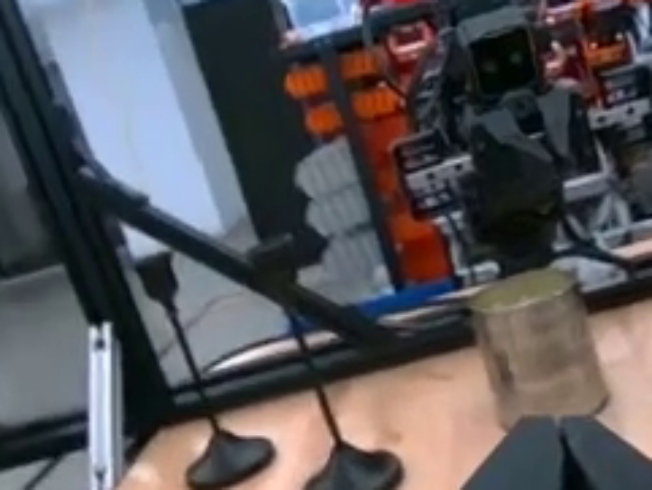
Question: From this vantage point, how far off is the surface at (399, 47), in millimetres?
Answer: 2677 mm or so.

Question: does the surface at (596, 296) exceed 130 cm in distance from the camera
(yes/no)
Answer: no

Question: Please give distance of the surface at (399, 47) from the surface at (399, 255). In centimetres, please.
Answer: Around 66.6 cm, point to point.

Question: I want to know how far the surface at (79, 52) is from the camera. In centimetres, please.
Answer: 477.0 cm from the camera.

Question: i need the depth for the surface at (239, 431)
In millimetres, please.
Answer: Looks like 747 mm.

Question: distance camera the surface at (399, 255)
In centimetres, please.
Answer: I'd say 289.8 cm.

